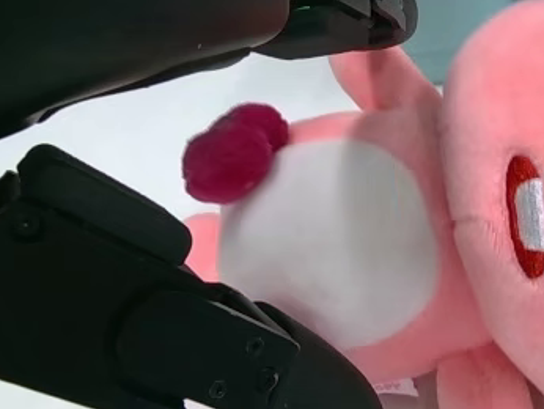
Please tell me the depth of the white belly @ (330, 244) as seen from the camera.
14.3 cm.
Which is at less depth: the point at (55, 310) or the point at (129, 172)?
The point at (55, 310).
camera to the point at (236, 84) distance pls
41.0 cm.
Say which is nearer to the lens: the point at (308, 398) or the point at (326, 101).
The point at (308, 398).
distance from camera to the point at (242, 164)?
14.3 cm.
